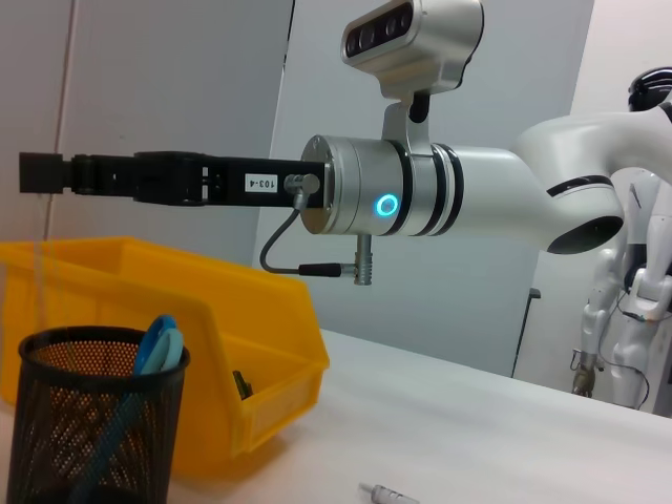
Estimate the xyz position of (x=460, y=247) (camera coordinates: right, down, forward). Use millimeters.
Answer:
(184, -10, 898)

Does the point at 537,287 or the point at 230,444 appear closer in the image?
the point at 230,444

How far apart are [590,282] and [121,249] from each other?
2292mm

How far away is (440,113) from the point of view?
2.862 ft

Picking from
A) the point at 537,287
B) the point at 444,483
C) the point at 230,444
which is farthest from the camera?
the point at 537,287

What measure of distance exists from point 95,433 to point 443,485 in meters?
0.273

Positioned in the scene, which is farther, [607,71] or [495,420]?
[607,71]

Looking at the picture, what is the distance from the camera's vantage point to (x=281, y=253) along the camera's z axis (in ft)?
3.011

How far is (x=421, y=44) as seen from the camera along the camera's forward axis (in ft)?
1.170

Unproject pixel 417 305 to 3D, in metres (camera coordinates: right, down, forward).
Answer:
(0.126, 0.072, 0.911)

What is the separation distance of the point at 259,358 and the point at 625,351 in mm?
1493

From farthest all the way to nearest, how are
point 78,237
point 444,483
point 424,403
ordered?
point 424,403, point 78,237, point 444,483

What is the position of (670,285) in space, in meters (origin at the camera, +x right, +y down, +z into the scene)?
(0.911, 0.082, 1.726)

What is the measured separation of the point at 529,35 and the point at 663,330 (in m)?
1.340

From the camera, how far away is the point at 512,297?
2.973 feet

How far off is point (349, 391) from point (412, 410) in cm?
6.5

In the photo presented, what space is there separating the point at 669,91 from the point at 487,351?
1361 mm

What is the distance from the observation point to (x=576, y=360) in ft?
7.901

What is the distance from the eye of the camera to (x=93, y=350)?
367 mm

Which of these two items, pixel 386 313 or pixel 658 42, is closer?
pixel 386 313

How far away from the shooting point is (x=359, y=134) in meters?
0.888

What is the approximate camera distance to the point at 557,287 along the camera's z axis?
258.8 cm

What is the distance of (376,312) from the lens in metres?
0.917
